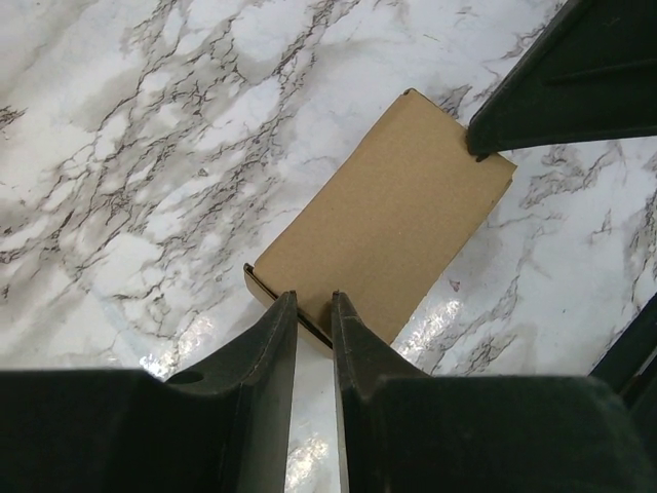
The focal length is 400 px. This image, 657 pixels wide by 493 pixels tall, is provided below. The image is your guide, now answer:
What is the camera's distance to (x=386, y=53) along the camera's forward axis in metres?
0.299

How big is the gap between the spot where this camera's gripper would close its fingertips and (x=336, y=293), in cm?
0.9

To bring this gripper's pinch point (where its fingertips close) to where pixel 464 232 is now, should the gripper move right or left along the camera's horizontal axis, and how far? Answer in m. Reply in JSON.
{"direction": "right", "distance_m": 0.060}

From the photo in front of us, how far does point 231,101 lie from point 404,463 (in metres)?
0.282

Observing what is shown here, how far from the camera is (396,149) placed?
169 millimetres

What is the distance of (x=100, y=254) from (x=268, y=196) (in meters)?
0.109

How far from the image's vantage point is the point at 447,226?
16.3cm

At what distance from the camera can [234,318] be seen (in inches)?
9.73

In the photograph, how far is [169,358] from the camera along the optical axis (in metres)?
0.237

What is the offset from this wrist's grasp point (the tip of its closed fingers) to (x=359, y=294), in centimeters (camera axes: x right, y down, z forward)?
(1.7, -0.2, 0.4)

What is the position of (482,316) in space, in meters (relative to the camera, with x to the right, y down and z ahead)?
(0.103, 0.044, 0.271)

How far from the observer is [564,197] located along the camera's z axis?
0.298 metres

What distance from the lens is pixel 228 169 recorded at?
0.265 m

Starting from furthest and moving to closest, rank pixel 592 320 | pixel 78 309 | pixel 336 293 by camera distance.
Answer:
pixel 592 320
pixel 78 309
pixel 336 293

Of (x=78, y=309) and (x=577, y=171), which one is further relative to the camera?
(x=577, y=171)

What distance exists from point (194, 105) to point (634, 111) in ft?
0.796

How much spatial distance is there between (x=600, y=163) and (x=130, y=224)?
1.125ft

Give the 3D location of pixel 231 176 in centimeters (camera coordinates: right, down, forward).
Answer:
(-6.6, -4.9, 26.4)

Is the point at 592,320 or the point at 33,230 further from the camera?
the point at 592,320

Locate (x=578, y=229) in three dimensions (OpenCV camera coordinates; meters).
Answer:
(0.183, -0.016, 0.295)

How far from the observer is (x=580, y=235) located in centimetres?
29.4

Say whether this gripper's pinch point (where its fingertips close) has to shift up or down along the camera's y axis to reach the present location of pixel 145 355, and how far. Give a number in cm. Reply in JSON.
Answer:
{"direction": "down", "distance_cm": 4.3}

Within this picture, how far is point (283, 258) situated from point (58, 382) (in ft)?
0.398

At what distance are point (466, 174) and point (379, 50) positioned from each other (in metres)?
0.177

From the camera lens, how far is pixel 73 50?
0.868 feet

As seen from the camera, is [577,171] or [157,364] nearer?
[157,364]

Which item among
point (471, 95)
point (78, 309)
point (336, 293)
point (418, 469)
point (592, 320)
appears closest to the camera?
point (418, 469)
